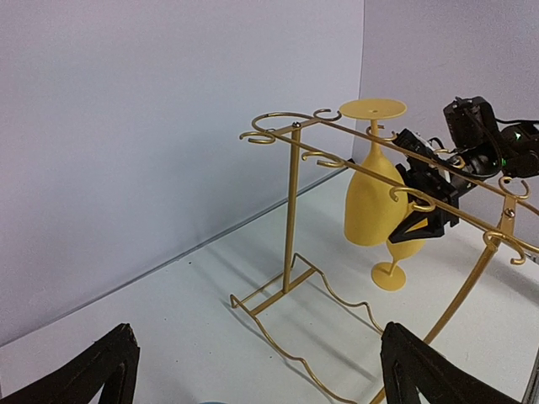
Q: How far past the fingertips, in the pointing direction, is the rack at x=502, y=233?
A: 60 mm
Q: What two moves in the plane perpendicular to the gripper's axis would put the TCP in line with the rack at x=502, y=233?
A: Right by 162 mm, up by 3 mm
